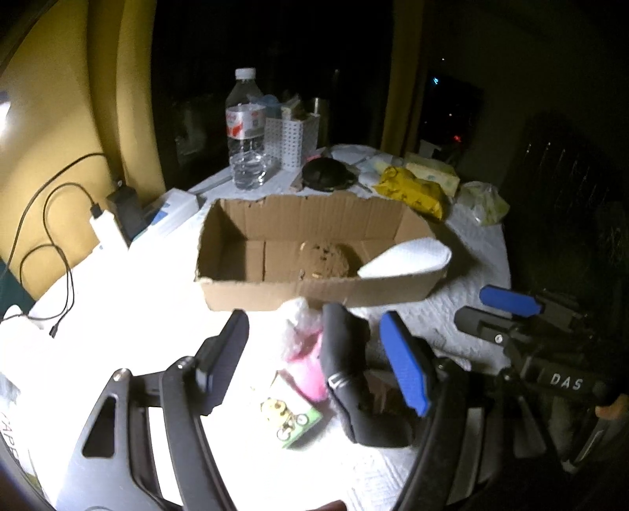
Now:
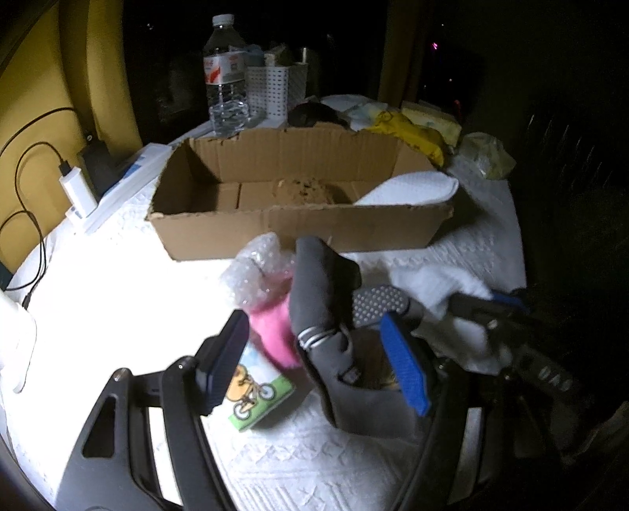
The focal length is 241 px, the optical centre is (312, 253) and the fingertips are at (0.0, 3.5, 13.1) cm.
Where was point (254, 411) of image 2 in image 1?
[292, 434]
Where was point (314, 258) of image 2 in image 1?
[337, 320]
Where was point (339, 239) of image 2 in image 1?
[353, 300]
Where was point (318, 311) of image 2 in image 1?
[343, 360]
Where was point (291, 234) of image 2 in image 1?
[316, 297]
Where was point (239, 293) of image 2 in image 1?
[280, 347]
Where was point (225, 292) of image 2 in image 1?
[268, 346]
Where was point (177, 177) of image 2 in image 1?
[212, 237]
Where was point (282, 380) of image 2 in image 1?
[313, 410]
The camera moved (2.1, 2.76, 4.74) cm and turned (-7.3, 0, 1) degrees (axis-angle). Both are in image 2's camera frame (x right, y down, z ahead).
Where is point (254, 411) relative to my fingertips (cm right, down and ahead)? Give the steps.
In image 1: (292, 434)
Lens distortion: too large to triangulate
Depth ~ 11.4 cm
Right of the camera ~ -3.3 cm
Down from the camera ~ 9.1 cm
Offset = (right, down, depth) - fingertips = (-3.3, 9.1, 11.4) - (0.0, 3.5, 13.1) = (-3.3, 5.6, -1.7) cm
Between the fingers? no
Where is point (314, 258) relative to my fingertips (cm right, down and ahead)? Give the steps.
In image 1: (337, 320)
Lens distortion: too large to triangulate
Depth ~ 14.3 cm
Right of the camera = (x - centre x) * depth / focal length = (314 - 312) * 14.3 / 241 = 0.1 cm
Down from the camera = (y - centre y) * depth / focal length = (258 - 253) * 14.3 / 241 = 0.3 cm
Offset = (right, down, depth) - fingertips = (0.1, 0.3, 14.3) - (0.0, 3.5, 13.1) = (0.1, -3.2, 1.2) cm
Between the fingers? no
